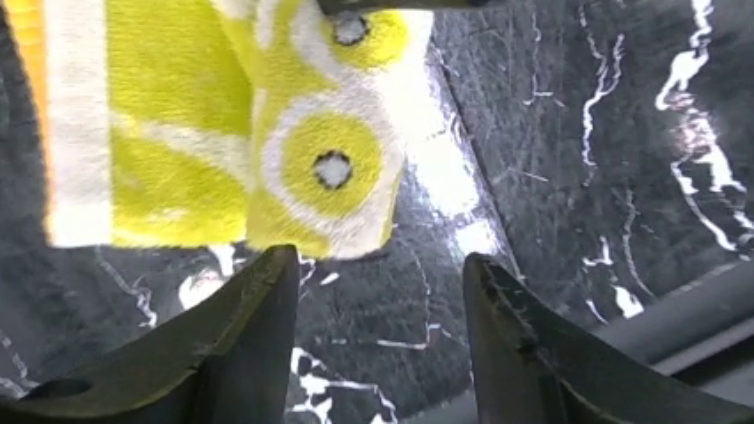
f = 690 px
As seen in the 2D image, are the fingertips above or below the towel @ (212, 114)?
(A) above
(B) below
B
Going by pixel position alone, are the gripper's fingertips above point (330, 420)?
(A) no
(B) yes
B
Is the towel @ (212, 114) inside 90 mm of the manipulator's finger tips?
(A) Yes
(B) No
A
